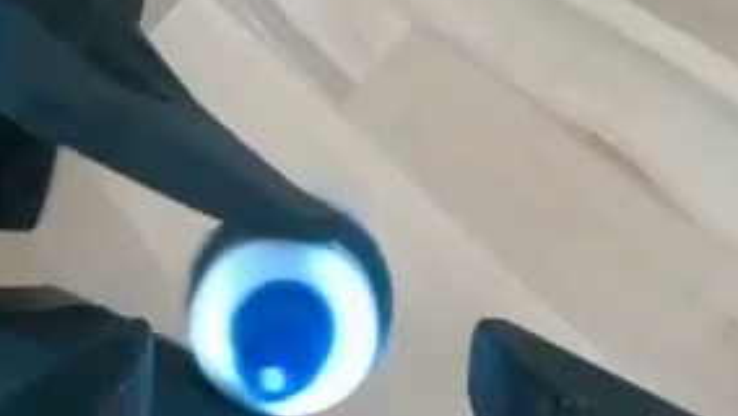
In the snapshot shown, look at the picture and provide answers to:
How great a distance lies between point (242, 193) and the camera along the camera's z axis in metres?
0.124

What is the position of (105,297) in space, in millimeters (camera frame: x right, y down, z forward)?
(-113, 38, 347)

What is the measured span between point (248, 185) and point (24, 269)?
284 mm

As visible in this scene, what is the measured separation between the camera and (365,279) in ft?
0.420

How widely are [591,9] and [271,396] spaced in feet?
0.737

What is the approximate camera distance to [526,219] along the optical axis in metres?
0.290

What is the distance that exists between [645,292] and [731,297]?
0.90 inches

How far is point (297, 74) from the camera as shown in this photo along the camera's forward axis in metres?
0.346

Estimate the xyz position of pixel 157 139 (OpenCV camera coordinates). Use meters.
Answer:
(-0.032, -0.010, 0.125)

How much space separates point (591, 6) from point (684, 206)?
7.9cm

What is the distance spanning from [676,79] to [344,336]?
0.654 ft

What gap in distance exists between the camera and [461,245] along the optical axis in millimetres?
296

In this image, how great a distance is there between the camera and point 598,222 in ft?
0.924

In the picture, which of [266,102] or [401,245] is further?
[266,102]

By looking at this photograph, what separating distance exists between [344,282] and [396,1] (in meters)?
0.233

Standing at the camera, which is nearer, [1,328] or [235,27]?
[1,328]

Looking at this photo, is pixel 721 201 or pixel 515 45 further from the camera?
pixel 515 45

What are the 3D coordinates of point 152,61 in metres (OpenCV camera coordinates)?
(-0.043, -0.029, 0.161)

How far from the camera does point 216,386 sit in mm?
128

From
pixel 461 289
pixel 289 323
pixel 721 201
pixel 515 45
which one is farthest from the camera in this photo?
pixel 515 45

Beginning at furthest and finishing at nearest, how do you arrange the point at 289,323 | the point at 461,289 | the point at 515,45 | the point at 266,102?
the point at 266,102, the point at 515,45, the point at 461,289, the point at 289,323

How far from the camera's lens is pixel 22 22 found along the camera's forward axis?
0.127 meters

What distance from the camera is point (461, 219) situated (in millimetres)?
299
